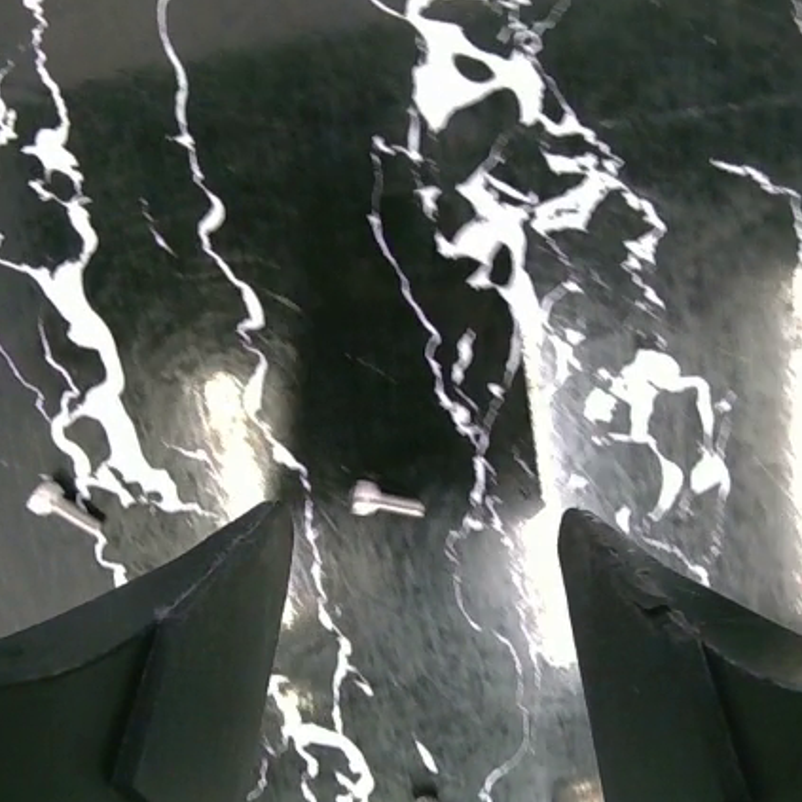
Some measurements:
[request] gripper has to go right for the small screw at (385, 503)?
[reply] no
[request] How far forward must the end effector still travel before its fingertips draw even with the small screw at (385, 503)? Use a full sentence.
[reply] Depth-wise, along the approach, the small screw at (385, 503) lies in front of the fingers by 2.4 centimeters.
